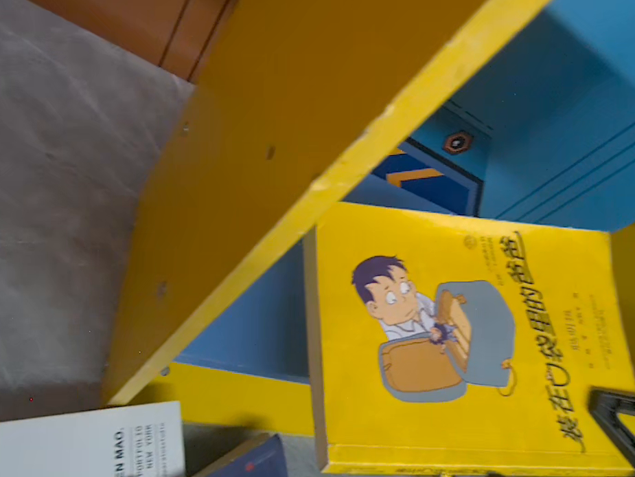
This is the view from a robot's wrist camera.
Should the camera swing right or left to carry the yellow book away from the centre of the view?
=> left
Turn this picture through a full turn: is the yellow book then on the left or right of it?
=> right
